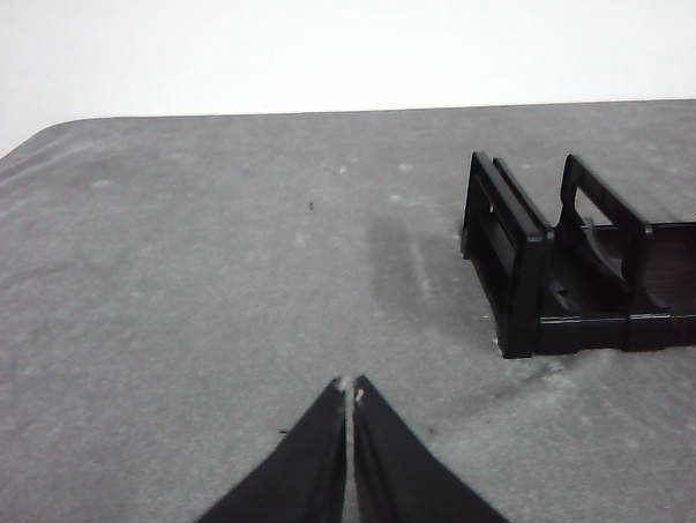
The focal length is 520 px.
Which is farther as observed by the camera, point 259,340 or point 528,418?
point 259,340

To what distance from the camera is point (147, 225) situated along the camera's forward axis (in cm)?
44.2

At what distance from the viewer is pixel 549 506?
0.221m

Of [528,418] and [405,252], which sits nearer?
[528,418]

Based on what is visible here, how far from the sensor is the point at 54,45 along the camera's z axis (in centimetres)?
65.6

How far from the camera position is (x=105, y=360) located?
30.4 cm

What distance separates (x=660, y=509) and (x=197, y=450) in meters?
0.205

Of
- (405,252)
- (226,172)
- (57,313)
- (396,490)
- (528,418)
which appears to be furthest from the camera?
(226,172)

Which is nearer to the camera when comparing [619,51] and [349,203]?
[349,203]

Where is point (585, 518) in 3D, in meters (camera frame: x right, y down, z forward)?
(0.098, 0.106, 0.215)

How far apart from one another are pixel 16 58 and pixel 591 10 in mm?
714

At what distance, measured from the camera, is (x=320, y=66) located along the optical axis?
676 millimetres

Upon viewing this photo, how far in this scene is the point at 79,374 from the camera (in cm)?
29.5

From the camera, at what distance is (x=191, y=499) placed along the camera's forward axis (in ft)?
0.749

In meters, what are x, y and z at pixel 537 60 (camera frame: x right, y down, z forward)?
(0.243, -0.258, 0.679)

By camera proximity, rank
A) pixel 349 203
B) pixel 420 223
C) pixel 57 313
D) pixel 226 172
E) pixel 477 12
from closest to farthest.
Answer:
pixel 57 313, pixel 420 223, pixel 349 203, pixel 226 172, pixel 477 12

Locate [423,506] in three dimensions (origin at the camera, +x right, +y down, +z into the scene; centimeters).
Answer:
(1.0, 3.4, 7.2)

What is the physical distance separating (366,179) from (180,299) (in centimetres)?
23.1

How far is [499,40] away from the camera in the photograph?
0.665 meters

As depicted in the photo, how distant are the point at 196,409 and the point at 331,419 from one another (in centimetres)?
19.3

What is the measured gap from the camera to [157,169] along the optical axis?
21.51 inches

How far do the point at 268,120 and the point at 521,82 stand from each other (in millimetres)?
334

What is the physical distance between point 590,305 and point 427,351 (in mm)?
109
